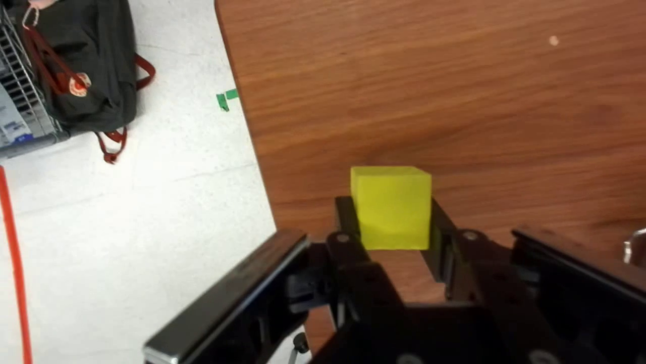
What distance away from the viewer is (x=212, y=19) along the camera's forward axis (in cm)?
98.9

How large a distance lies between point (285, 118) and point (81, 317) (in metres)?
1.601

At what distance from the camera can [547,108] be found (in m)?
0.231

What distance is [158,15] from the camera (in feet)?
3.305

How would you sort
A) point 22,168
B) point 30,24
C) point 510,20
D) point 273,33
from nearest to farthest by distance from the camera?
point 510,20 → point 273,33 → point 30,24 → point 22,168

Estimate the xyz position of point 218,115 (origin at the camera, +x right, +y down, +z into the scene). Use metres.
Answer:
(-0.307, -0.200, 1.088)

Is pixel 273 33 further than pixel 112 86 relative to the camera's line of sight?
No

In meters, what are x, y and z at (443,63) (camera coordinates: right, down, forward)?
(0.075, -0.075, 0.231)

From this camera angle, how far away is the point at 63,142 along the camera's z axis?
1205mm

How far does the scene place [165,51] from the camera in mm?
1040

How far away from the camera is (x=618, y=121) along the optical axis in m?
0.228

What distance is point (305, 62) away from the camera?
245mm

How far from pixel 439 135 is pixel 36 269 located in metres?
1.683

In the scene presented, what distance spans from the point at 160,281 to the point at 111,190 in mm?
367

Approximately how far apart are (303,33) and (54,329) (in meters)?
1.772

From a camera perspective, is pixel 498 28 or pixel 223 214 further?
pixel 223 214

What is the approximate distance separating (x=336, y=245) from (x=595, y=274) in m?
0.074

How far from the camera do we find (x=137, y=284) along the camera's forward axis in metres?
1.359

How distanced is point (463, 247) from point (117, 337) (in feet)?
5.521

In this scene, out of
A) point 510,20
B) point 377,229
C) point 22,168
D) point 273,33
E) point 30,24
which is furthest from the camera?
point 22,168

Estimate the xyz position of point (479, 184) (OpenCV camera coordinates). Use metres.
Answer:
(0.106, 0.001, 0.252)

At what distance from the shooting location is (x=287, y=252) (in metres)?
0.116

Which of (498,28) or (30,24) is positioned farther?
(30,24)
